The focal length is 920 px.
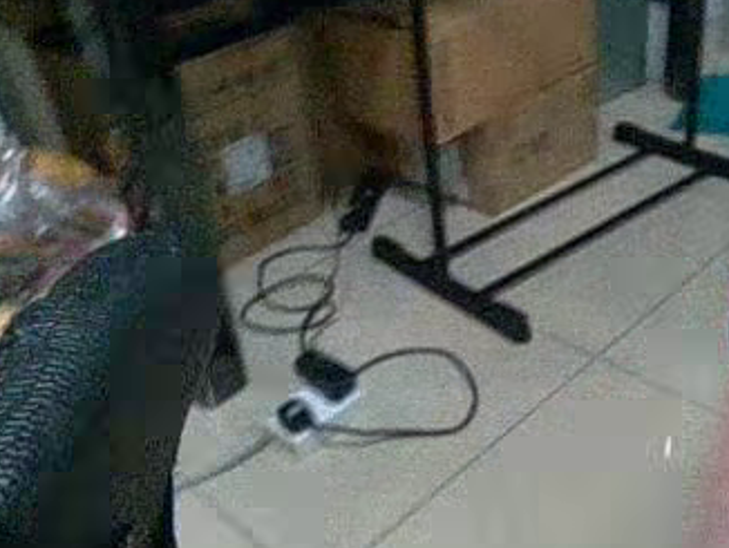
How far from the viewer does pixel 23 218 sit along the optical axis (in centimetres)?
106.5

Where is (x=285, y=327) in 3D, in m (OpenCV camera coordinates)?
(-0.121, 0.082, 1.452)

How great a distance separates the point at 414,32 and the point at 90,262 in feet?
3.984

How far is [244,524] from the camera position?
1.148m

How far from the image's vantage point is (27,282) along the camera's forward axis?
1114 mm

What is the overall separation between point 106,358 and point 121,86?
1.063 m

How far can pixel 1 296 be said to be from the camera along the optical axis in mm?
1099

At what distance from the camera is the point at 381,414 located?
4.183 ft

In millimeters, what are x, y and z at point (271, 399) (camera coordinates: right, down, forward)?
(-129, 176, 1326)

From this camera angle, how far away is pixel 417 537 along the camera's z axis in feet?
3.615

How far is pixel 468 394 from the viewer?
4.226 feet

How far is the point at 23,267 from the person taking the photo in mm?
1105

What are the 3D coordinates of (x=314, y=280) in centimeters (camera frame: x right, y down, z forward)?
(-8.1, 0.9, 154.6)

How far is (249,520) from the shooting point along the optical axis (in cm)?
115.4
